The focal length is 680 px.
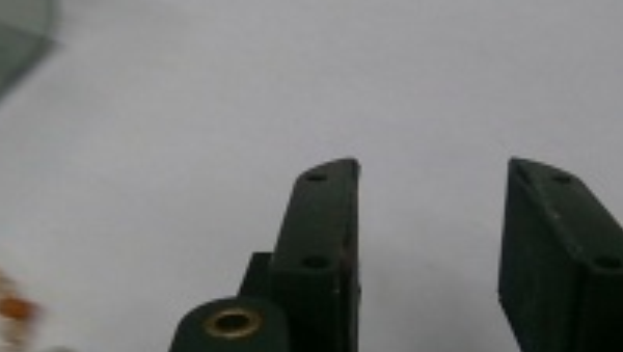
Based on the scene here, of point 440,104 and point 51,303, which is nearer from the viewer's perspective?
point 51,303

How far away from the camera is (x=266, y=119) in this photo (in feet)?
0.56

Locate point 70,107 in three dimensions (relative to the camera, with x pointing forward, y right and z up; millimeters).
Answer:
(178, -60, 17)

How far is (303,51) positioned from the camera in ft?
0.61

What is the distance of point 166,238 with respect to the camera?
150mm

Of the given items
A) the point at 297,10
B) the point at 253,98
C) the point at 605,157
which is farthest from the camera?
the point at 297,10

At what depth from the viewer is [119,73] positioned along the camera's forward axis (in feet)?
0.61

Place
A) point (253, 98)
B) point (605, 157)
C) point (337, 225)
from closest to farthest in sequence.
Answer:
point (337, 225) < point (605, 157) < point (253, 98)

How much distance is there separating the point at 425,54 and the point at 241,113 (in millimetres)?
52

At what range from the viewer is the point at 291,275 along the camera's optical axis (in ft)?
0.24

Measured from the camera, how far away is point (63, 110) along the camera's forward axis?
177 millimetres

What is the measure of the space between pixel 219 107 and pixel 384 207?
0.05 metres

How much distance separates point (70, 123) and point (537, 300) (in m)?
0.13

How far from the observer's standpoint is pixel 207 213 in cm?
15.3

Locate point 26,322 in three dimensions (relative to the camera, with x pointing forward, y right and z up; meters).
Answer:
(0.139, -0.056, -0.029)

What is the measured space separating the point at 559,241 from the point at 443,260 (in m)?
0.07

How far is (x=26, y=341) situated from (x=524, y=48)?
139 millimetres

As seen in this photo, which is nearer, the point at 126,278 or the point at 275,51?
the point at 126,278

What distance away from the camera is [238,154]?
164 mm

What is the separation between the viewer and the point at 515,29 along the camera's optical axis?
7.33 inches

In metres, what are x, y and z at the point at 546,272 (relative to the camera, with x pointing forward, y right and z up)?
(0.080, 0.029, -0.012)

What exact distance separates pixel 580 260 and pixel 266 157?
100 millimetres

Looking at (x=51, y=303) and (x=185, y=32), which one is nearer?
(x=51, y=303)
